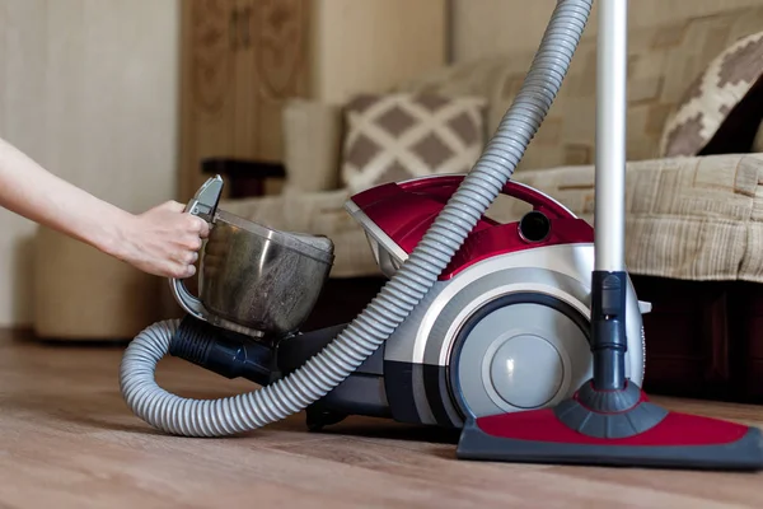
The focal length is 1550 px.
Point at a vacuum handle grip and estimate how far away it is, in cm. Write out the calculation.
Location: (508, 190)
Opposite edges: (398, 183), (574, 214)
Size in pixels = √((574 - 398)² + (214 - 183)²) = 179 px
Physical size ≈ 21.4 cm
Depth = focal length × physical size / size in pixels = 1550 × 21.4 / 179 = 185.3 cm
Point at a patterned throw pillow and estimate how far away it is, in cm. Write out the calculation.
Location: (410, 138)
Opposite edges: (342, 150), (483, 124)
Size in pixels = √((483 - 342)² + (150 - 124)²) = 143 px
Physical size ≈ 31.7 cm
Depth = focal length × physical size / size in pixels = 1550 × 31.7 / 143 = 343.6 cm
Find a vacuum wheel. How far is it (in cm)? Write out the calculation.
Location: (519, 355)
Opposite edges: (450, 386), (588, 325)
Size in pixels = √((588 - 450)² + (386 - 325)²) = 151 px
Physical size ≈ 17.1 cm
Depth = focal length × physical size / size in pixels = 1550 × 17.1 / 151 = 175.5 cm
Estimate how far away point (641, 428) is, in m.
1.65
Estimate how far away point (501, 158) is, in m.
1.79
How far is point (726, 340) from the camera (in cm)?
235.2
